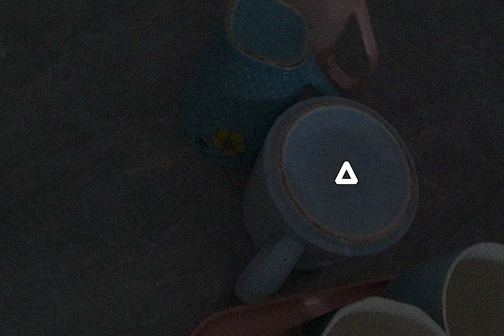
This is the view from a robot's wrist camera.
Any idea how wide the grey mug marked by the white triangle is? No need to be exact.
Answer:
Around 5 inches, I'd say.
